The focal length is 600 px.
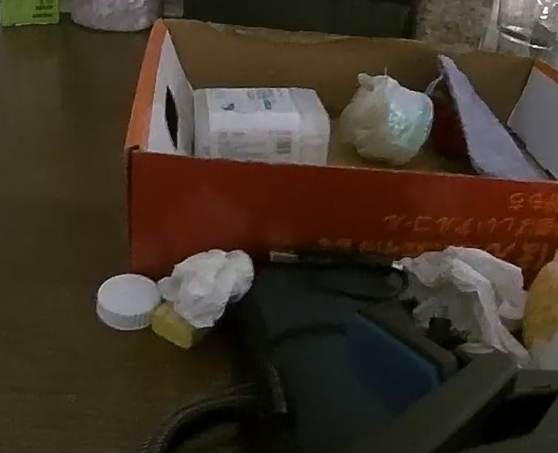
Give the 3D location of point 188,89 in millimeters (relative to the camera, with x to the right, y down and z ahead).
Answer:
(-68, -104, 446)

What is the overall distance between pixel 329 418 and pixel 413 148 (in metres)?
0.264

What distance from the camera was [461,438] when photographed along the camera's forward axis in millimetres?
80

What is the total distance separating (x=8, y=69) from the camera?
50.7 cm

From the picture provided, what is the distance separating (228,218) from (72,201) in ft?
0.407

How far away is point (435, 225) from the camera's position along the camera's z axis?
0.282 m

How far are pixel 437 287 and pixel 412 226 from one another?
1.28 inches

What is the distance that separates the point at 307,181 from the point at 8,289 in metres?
0.152

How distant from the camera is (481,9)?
0.652 meters

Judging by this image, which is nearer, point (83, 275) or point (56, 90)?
point (83, 275)

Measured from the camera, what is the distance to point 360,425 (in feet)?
0.572

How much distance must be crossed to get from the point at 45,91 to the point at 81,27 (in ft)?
0.666

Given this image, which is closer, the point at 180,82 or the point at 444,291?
the point at 444,291

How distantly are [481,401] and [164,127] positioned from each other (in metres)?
0.264

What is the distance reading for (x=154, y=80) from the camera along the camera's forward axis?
331 millimetres

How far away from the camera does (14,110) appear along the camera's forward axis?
434 millimetres

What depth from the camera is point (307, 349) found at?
0.208 meters

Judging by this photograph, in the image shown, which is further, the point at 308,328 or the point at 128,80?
the point at 128,80

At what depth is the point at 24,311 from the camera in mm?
259

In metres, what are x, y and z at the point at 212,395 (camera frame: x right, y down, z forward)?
(-0.024, 0.066, 0.227)

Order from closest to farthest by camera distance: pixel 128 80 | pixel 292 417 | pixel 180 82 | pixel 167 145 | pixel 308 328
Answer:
pixel 292 417
pixel 308 328
pixel 167 145
pixel 180 82
pixel 128 80

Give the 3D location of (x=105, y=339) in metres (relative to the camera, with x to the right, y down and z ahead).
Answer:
(-0.075, 0.051, 0.254)

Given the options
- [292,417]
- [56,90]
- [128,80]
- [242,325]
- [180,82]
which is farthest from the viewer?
[128,80]
